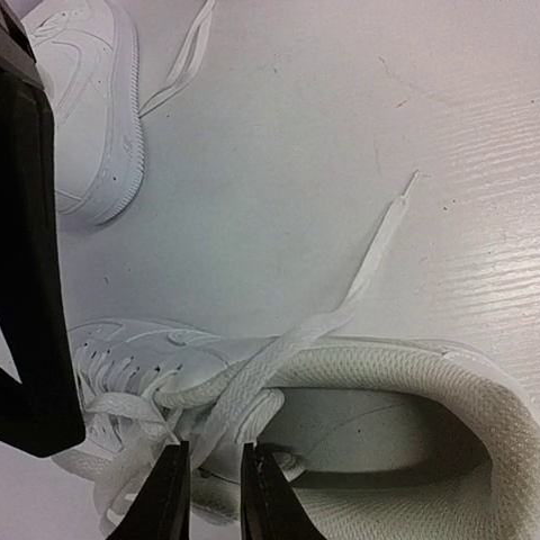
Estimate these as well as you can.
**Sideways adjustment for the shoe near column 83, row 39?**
Close to 110 mm left.

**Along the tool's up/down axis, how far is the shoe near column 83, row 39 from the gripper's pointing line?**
It's 138 mm up.

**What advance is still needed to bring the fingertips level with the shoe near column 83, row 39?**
I'd say 247 mm.

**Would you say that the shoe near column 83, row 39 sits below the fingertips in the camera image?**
No.

